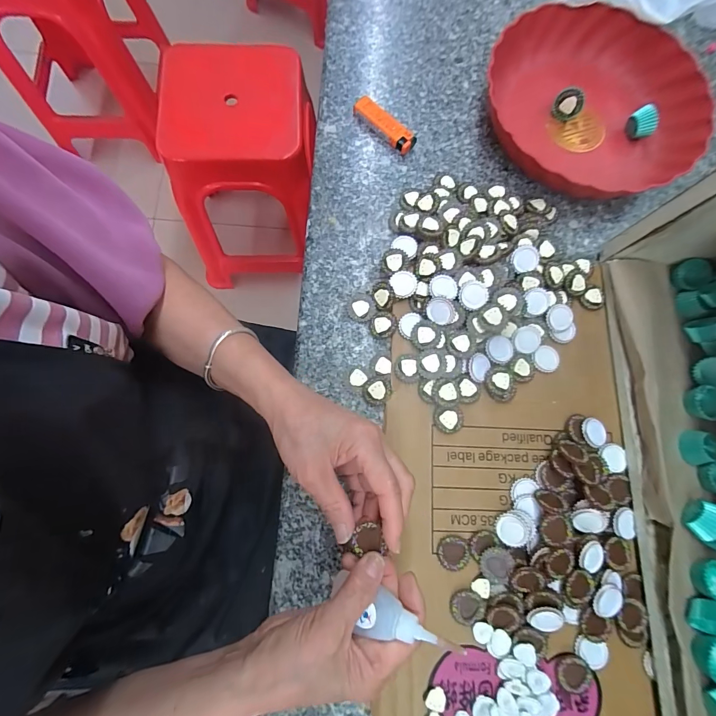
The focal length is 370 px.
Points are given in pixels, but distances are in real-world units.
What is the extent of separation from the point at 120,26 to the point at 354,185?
134.6cm

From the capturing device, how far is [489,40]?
46.1 centimetres

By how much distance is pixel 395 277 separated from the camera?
0.37 meters

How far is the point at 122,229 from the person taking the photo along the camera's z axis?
0.29m

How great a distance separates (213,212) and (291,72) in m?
0.56

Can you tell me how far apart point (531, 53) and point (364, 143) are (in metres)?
0.23

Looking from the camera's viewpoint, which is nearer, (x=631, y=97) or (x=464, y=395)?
(x=464, y=395)

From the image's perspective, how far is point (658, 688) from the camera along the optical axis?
0.30 metres

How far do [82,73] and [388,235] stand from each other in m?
1.60

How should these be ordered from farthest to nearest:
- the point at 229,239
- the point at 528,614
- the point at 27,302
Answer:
the point at 229,239 > the point at 528,614 > the point at 27,302

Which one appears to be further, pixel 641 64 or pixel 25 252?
pixel 641 64

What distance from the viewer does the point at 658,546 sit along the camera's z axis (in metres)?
0.32

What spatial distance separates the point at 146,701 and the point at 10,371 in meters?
0.24

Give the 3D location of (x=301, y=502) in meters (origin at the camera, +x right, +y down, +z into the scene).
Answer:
(-0.051, 0.132, 0.335)

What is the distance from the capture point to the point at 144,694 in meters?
0.25

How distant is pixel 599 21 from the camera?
423mm

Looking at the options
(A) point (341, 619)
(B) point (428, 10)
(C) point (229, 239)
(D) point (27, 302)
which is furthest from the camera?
(C) point (229, 239)

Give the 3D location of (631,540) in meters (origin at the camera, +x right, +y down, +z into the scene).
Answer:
(0.247, 0.165, 0.331)

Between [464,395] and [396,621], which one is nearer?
[396,621]

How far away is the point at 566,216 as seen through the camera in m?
0.41

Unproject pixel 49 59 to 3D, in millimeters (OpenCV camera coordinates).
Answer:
(-1034, -1000, 1230)

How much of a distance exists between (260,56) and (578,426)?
88.0 cm

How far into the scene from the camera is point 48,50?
120.5 cm
